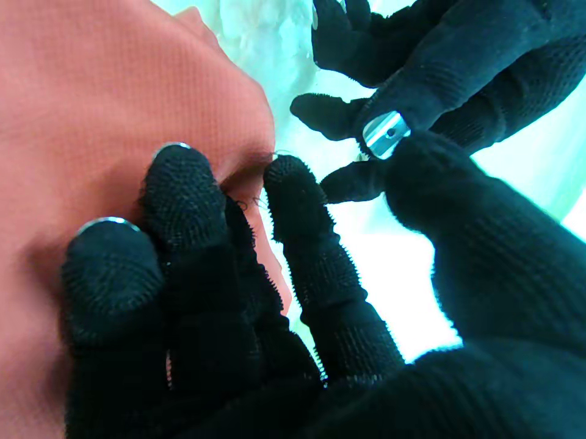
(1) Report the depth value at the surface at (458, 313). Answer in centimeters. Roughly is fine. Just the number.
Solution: 6
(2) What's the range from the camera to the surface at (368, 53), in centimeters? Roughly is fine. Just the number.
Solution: 17
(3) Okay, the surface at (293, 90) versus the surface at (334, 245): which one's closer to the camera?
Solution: surface at (334, 245)
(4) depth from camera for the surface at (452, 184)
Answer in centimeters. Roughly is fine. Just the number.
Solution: 7
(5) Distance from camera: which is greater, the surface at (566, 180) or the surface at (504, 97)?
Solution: surface at (566, 180)
